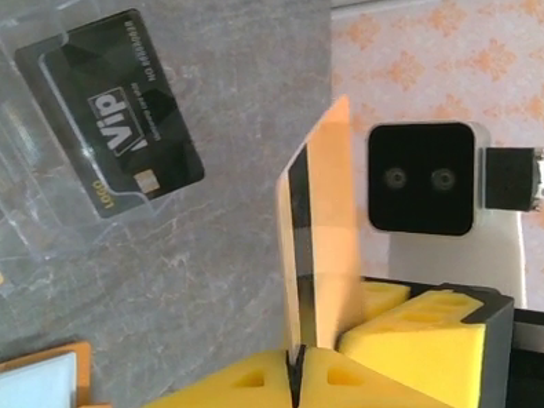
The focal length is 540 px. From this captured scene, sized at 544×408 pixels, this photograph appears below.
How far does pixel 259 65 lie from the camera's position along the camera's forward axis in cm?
56.7

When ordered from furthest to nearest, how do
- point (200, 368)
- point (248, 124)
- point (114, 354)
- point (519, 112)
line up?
point (519, 112) → point (248, 124) → point (200, 368) → point (114, 354)

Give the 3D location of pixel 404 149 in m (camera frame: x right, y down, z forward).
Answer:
(0.049, -0.020, 0.199)

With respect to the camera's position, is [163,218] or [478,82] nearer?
[163,218]

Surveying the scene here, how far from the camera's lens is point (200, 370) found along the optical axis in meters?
0.46

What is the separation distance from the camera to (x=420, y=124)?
0.20 m

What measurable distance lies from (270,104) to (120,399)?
338mm

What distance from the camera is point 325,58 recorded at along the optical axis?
0.75 meters

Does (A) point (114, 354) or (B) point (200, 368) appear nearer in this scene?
(A) point (114, 354)

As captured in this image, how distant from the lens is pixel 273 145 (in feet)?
1.94

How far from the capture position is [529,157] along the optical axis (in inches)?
7.28

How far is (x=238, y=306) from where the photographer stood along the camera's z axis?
51.7 centimetres

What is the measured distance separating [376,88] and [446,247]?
0.63 metres

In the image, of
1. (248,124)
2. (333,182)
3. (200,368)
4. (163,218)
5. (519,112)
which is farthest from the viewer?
(519,112)

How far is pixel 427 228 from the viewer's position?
197mm

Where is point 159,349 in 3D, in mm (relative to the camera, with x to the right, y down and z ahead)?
(-83, 107, 409)

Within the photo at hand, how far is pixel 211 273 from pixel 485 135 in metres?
0.32

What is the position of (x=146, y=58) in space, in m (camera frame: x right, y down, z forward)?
(-0.054, -0.063, 0.232)

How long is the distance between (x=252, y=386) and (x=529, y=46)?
75.3 centimetres

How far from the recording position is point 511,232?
0.19 meters

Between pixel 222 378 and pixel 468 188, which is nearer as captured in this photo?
pixel 222 378

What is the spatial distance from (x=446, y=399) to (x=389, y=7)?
0.77 metres

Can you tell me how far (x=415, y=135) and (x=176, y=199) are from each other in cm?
27.0
